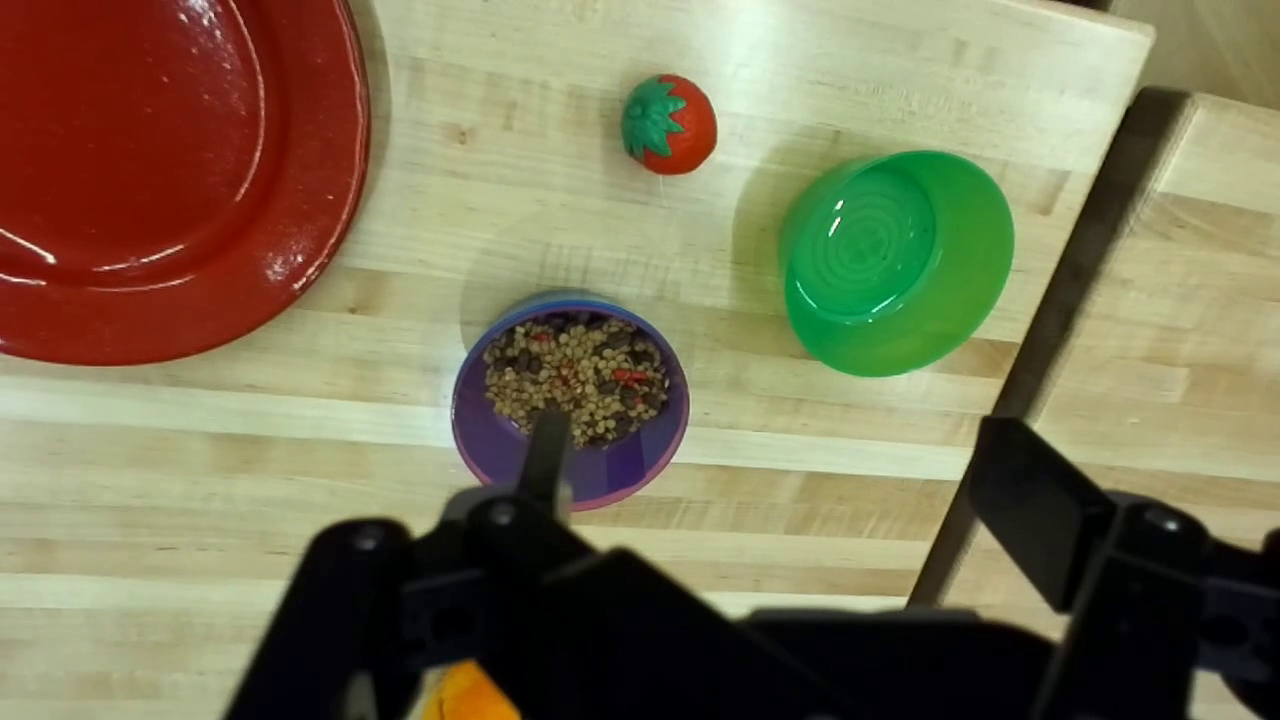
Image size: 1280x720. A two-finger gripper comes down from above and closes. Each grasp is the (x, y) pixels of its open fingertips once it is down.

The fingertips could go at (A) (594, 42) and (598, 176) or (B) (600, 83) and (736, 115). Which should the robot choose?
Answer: B

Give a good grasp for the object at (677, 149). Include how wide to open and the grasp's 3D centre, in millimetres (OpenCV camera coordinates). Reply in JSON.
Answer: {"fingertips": [[620, 174], [708, 64]], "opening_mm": 64, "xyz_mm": [10, -113, 345]}

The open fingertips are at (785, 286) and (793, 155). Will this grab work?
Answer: No

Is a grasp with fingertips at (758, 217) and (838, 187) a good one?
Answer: No

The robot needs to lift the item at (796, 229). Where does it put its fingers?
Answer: [[763, 183], [831, 220]]

